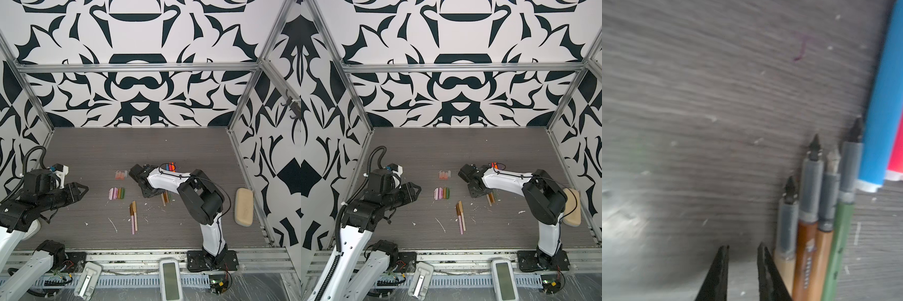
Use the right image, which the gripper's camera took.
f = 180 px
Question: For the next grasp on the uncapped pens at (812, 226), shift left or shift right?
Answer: right

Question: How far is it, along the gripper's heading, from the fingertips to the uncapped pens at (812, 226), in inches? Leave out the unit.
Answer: 0.3

